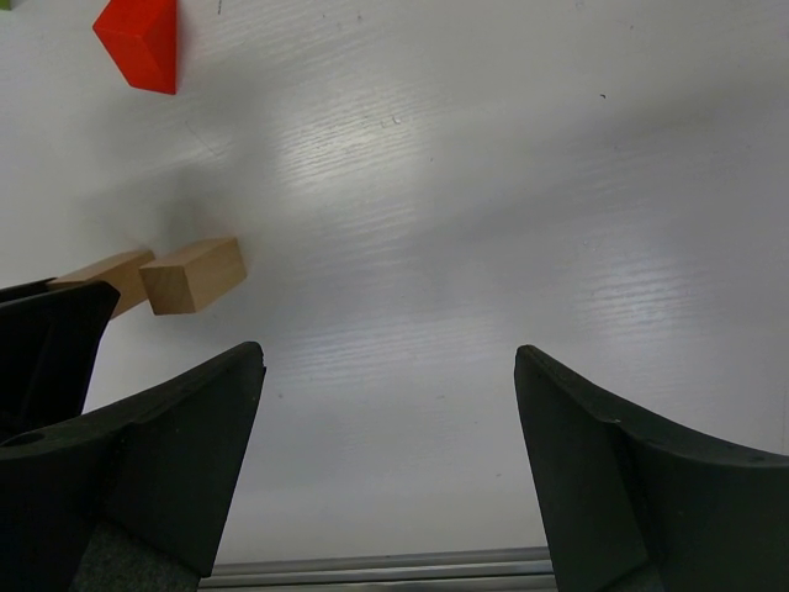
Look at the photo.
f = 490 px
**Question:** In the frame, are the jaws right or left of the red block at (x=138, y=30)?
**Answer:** right

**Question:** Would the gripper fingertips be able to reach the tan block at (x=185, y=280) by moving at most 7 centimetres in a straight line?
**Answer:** no

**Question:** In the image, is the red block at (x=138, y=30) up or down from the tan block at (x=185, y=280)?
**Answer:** up

